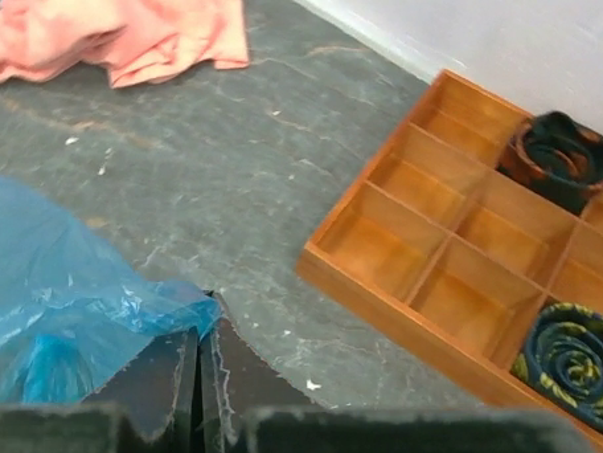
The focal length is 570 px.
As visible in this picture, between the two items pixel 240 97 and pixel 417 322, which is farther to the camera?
pixel 240 97

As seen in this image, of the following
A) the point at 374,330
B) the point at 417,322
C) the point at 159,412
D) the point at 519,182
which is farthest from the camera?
the point at 519,182

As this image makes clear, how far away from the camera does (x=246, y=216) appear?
516 millimetres

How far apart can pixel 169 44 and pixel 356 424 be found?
1.935ft

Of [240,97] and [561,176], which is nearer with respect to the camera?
[561,176]

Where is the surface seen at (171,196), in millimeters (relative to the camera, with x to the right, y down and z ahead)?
(-119, -27, 511)

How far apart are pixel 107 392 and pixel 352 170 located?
50.0 cm

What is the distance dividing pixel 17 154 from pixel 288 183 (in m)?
0.26

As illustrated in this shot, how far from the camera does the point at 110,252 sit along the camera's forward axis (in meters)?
0.47

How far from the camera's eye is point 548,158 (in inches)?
21.53

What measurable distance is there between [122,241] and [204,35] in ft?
0.83

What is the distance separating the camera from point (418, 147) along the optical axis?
0.56 metres

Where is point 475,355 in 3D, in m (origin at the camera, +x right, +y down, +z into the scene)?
(0.124, 0.094, 0.439)

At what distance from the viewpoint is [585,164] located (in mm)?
550

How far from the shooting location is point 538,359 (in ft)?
1.46

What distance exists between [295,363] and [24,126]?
0.34 meters

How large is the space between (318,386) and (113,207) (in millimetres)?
233

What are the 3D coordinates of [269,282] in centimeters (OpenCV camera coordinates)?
(-2.9, 4.8, 48.8)

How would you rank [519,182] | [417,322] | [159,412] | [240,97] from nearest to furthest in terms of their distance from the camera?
[159,412]
[417,322]
[519,182]
[240,97]

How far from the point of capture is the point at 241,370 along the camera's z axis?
91mm

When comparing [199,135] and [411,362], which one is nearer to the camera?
[411,362]

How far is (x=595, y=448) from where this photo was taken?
43.1cm

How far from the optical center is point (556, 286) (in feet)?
1.75
